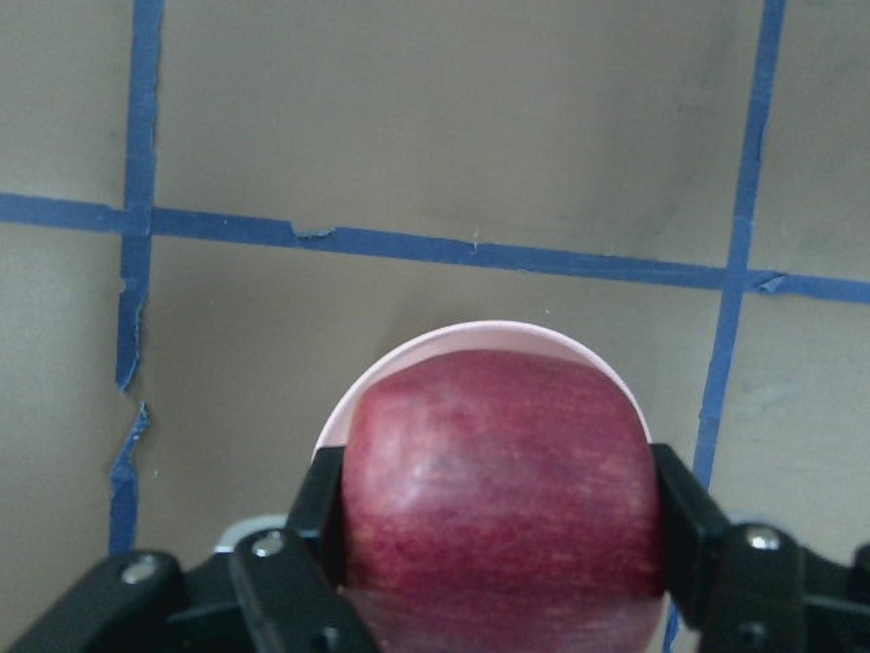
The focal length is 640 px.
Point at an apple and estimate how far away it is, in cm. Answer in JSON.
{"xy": [499, 490], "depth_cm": 12.1}
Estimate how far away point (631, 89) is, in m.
0.258
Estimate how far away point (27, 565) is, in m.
0.241
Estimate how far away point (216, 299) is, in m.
0.240
